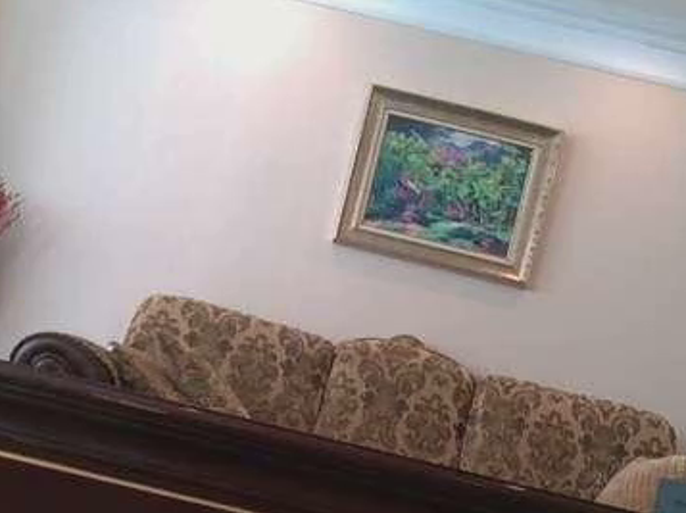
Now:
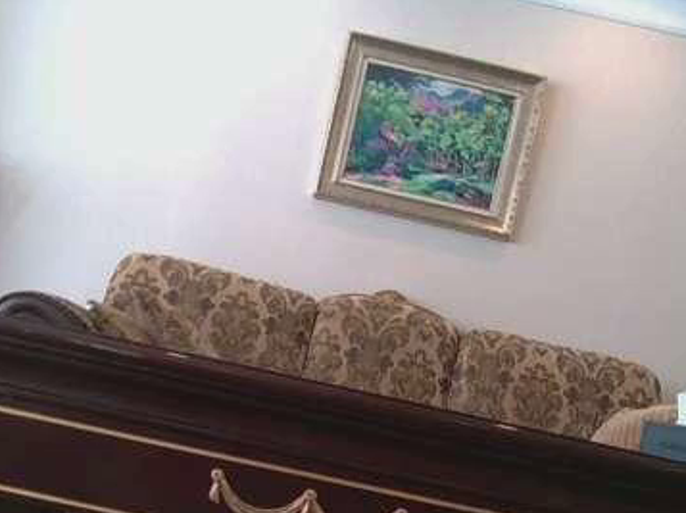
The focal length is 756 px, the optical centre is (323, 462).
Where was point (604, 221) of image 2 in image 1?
[619, 271]
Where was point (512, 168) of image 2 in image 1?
[528, 217]
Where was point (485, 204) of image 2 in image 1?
[501, 252]
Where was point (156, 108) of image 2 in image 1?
[181, 155]
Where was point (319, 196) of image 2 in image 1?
[339, 242]
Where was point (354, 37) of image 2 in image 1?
[376, 90]
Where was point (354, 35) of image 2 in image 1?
[376, 88]
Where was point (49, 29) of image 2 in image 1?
[80, 79]
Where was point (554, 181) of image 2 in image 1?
[570, 231]
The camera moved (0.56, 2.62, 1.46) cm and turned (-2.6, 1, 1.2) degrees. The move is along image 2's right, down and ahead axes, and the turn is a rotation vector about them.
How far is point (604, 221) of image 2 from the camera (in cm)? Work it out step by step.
In image 1: (619, 271)
Lens distortion: small
With the camera's turn undone = (619, 271) rotated by (2.6, -1, -1.2) degrees = (603, 229)
Parallax in y = 229 - 221 = 8 px, too small to triangulate
Estimated depth ≈ 297.2 cm
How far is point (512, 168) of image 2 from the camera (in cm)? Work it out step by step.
In image 1: (528, 217)
Lens distortion: small
With the camera's turn undone = (528, 217) rotated by (2.6, -1, -1.2) degrees = (511, 176)
Parallax in y = 176 - 168 = 8 px, too small to triangulate
Estimated depth ≈ 294.9 cm
